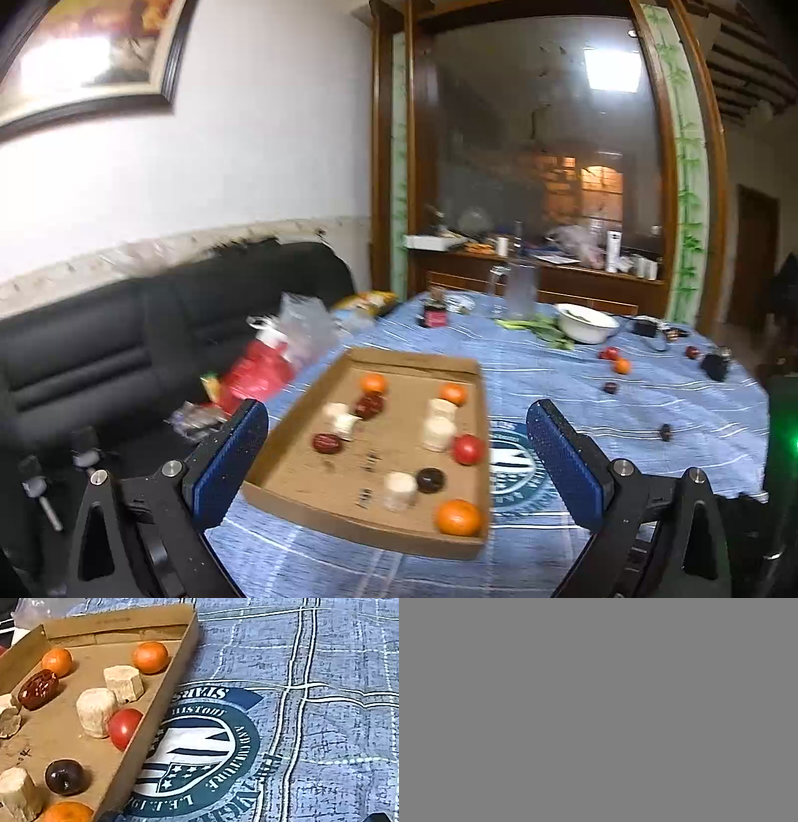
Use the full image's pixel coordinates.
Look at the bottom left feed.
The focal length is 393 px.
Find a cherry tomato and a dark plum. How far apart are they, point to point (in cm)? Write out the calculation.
Cherry tomato: pixel (124, 727), depth ≈ 26.7 cm
Dark plum: pixel (65, 775), depth ≈ 24.1 cm
Difference in the image plane ≈ 4.7 cm
Depth difference = 26.7 - 24.1 = 2.6 cm
Distance = √(difference in the image plane² + depth difference²) = √(4.7² + 2.6²) = 5.4 cm
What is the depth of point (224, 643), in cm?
39.8
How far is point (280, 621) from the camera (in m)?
0.42
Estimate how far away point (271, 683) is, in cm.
32.9
